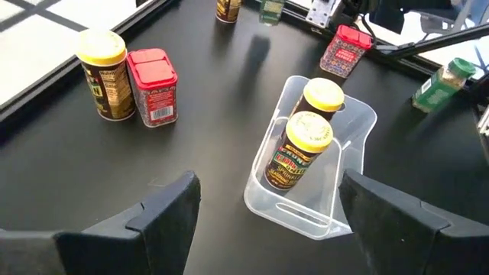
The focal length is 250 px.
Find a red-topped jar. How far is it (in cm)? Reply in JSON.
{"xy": [155, 76], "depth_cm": 29.5}
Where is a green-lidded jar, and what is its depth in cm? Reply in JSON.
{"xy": [445, 82], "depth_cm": 46.2}
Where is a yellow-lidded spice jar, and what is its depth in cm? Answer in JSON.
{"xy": [306, 140], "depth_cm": 25.3}
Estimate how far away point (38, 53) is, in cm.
142.0
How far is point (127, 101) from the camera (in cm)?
33.1
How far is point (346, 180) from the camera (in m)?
0.10
